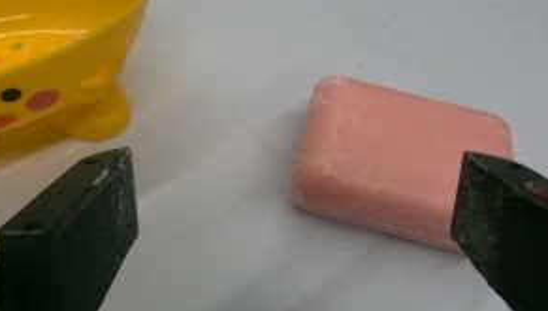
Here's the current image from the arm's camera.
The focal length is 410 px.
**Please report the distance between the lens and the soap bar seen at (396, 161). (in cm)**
14.2 cm

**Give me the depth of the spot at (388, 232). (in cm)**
15.1 cm

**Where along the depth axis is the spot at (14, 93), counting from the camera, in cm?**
11.3 cm

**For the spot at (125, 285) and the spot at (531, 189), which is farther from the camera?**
The spot at (125, 285)

